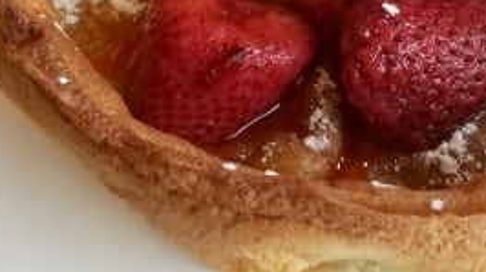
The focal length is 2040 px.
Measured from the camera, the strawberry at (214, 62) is thirty-two centimetres away.
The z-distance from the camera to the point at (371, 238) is twenty-nine centimetres.
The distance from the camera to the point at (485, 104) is thirty-three centimetres.
